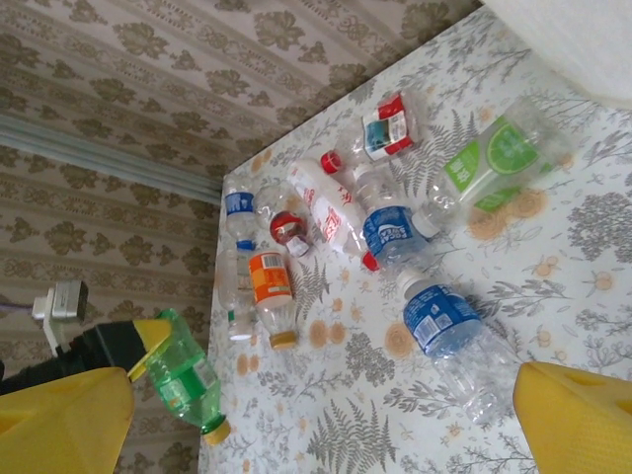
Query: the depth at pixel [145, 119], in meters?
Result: Roughly 0.715 meters.
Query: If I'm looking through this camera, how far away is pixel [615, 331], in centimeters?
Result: Roughly 30.6 centimeters.
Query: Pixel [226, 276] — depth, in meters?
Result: Roughly 0.719 meters.
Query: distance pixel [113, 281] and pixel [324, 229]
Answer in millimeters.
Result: Roughly 500 millimeters.
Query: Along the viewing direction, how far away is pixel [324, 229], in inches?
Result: Roughly 22.0 inches.
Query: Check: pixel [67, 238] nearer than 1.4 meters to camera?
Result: Yes.
